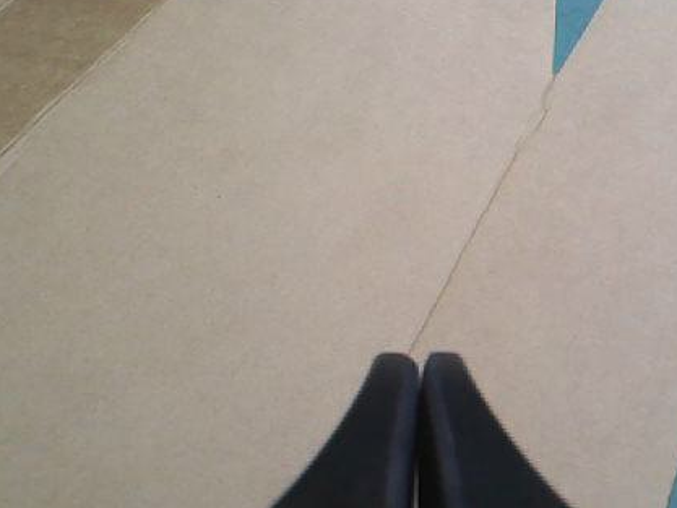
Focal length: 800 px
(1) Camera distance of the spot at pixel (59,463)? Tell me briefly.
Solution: The distance from the camera to the spot at pixel (59,463) is 28.2 cm.
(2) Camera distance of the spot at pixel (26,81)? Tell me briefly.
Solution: The distance from the camera to the spot at pixel (26,81) is 38.5 cm.
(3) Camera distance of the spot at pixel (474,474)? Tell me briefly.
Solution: The distance from the camera to the spot at pixel (474,474) is 8.6 cm.
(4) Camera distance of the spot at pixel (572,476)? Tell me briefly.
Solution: The distance from the camera to the spot at pixel (572,476) is 27.0 cm.
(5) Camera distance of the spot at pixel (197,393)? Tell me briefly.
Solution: The distance from the camera to the spot at pixel (197,393) is 29.3 cm.
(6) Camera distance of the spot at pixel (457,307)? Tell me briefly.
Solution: The distance from the camera to the spot at pixel (457,307) is 30.7 cm.
